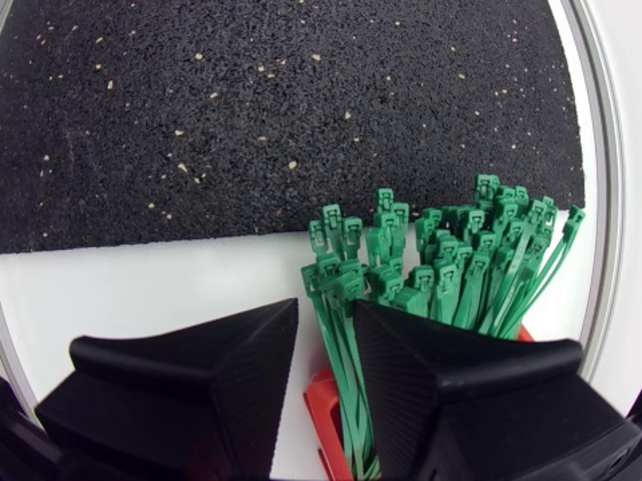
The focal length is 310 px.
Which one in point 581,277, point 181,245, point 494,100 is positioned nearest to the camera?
point 181,245

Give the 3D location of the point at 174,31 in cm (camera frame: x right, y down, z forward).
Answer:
(-9.4, -12.9, 14.1)

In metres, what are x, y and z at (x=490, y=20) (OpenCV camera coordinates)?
(0.156, -0.202, 0.193)

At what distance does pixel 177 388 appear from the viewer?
3.9 cm

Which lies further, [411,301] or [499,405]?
[411,301]

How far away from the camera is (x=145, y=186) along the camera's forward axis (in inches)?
6.06

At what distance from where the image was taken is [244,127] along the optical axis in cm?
16.3

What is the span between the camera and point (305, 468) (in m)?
0.227

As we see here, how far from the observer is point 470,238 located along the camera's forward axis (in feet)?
0.395

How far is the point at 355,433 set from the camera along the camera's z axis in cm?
13.2

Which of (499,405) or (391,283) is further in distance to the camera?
(391,283)

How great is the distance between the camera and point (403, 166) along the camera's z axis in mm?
191

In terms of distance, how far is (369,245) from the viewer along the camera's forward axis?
11.9 cm

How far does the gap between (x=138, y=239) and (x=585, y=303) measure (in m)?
0.523

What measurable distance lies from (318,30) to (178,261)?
0.173 meters

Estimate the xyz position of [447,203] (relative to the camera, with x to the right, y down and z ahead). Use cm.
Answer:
(9.0, -2.6, 20.3)

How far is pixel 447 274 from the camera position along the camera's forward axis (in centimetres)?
11.0

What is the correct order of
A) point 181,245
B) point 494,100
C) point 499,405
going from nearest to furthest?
point 499,405 < point 181,245 < point 494,100

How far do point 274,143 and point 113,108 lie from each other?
0.107m

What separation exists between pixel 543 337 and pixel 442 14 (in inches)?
14.41

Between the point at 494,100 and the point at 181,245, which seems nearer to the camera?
the point at 181,245

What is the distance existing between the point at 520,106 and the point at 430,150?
0.122 meters

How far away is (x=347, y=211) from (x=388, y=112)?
0.071 m
